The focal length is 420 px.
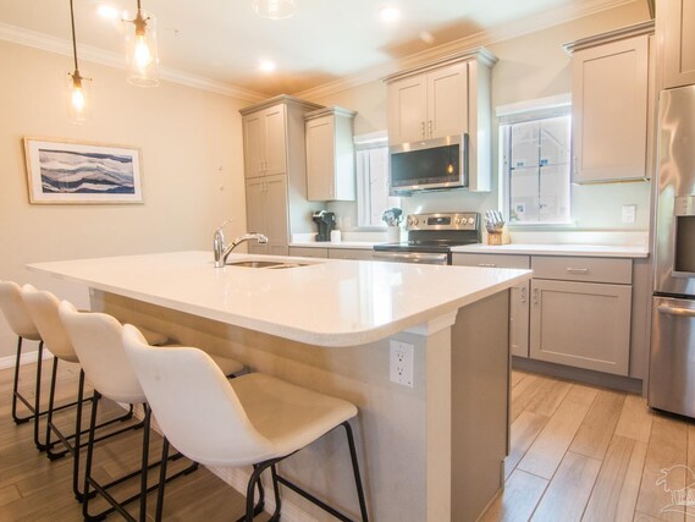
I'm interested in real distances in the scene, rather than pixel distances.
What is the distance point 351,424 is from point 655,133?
2.30 meters

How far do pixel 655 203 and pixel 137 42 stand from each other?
8.84 feet

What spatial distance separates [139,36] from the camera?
72.0 inches

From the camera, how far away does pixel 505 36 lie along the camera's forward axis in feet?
11.1

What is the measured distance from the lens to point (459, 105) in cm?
339

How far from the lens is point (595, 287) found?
2597 millimetres

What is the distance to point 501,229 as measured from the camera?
3441mm

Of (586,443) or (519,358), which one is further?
(519,358)

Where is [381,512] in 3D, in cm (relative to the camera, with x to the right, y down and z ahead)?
(11, 77, 128)

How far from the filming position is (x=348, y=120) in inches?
179

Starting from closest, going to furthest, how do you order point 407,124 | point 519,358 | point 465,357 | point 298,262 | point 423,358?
point 423,358, point 465,357, point 298,262, point 519,358, point 407,124

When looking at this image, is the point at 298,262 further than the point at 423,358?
Yes

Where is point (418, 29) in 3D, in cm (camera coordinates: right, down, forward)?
(59, -191, 342)

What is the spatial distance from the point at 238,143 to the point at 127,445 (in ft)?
11.8

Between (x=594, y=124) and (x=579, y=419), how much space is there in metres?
1.90

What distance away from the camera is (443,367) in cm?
118

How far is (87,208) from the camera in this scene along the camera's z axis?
3815mm

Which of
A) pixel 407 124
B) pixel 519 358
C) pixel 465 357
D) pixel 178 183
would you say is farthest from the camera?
pixel 178 183

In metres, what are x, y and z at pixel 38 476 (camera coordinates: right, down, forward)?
(-1.43, 1.00, 1.98)

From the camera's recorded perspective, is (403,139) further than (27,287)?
Yes

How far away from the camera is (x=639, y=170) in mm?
2615

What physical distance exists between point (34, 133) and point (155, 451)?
293cm

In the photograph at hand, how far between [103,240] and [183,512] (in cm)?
298
